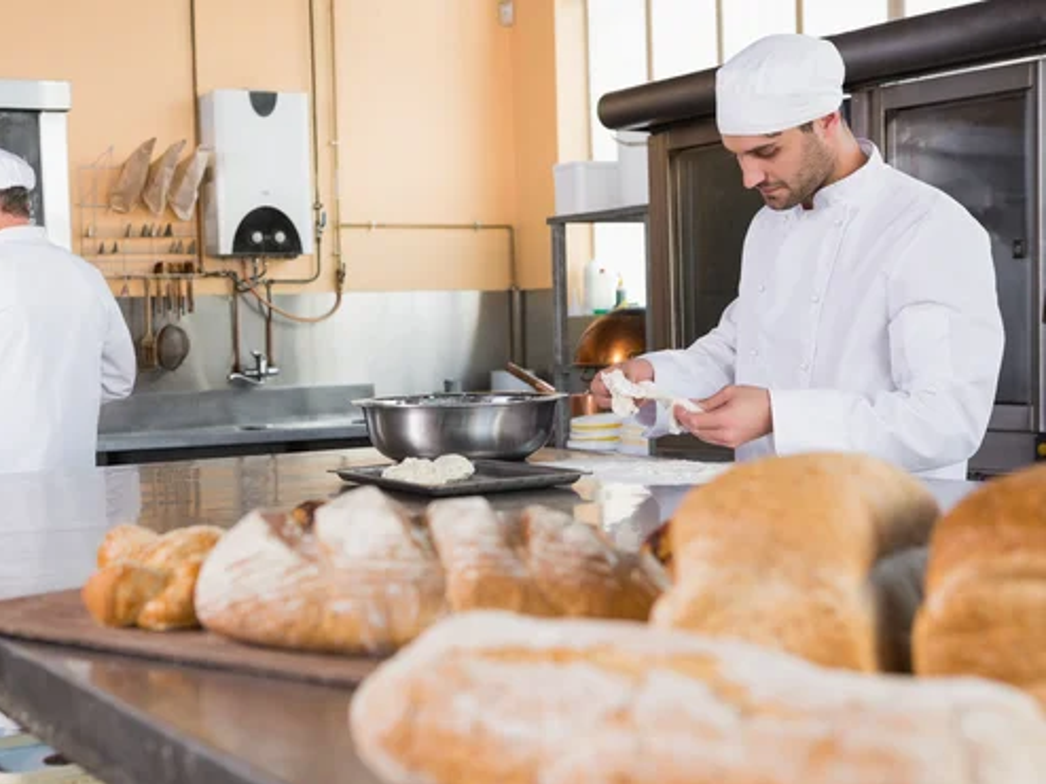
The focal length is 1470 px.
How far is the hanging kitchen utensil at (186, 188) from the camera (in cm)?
578.5
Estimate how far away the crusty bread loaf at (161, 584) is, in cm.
121.2
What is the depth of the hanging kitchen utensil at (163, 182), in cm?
576.6
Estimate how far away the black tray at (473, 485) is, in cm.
229.7
